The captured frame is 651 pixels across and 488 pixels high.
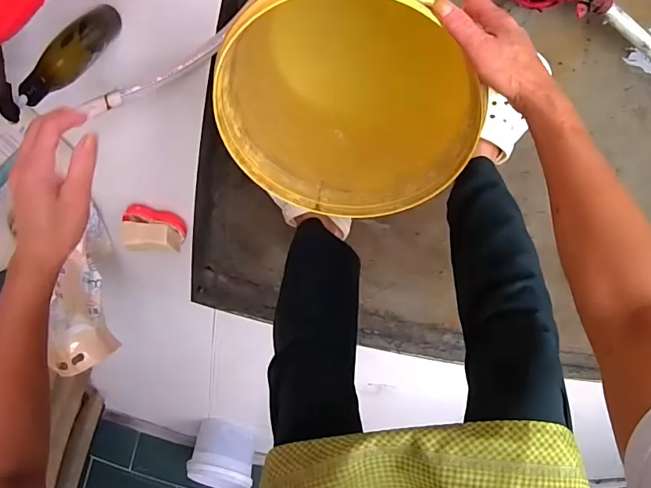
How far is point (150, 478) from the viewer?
65.75 inches

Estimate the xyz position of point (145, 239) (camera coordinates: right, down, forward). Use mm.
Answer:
(-338, -1, 858)

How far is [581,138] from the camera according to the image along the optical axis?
12.37 inches

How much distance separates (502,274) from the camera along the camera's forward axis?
0.508 meters

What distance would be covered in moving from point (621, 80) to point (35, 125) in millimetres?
746

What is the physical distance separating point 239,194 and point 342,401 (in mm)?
472

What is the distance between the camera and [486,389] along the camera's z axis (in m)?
0.458

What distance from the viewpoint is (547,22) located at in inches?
21.87

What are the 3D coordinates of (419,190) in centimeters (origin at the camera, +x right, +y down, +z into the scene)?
(9.9, -5.6, 50.2)

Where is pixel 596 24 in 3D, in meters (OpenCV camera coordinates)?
(0.372, -0.301, 0.538)

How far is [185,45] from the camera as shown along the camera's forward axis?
1.925 feet

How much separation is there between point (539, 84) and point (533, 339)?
256mm

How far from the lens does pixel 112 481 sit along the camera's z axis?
64.16 inches

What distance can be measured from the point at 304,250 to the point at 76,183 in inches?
15.91

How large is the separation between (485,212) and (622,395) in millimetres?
366

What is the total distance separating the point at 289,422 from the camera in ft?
1.706

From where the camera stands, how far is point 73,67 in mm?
524
